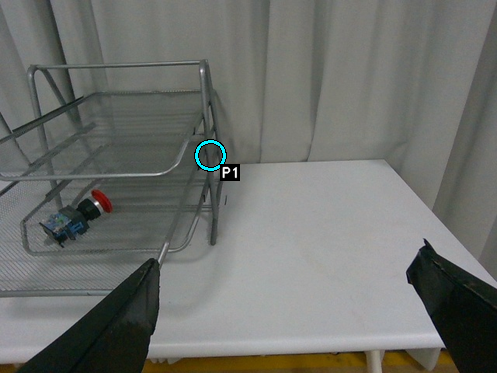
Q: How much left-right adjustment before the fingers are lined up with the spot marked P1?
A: Something like 7.2 cm to the left.
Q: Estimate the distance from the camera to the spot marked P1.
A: Maybe 49.8 cm.
